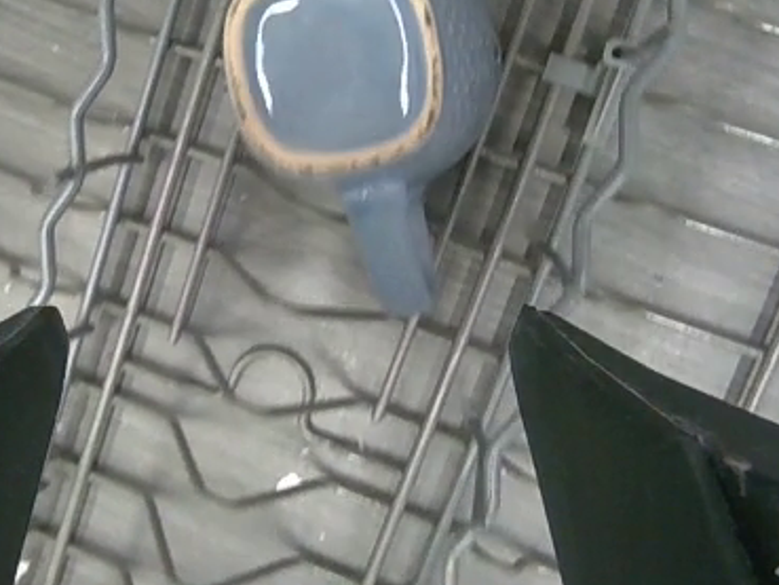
Before grasping the grey-blue mug, should you move the gripper right?
Options: Yes | No
Yes
If the hand keeps moving straight where it points, how far until the fingertips are level with the grey-blue mug?
Options: 4.6 centimeters | 8.5 centimeters | 28.2 centimeters | 15.4 centimeters
4.6 centimeters
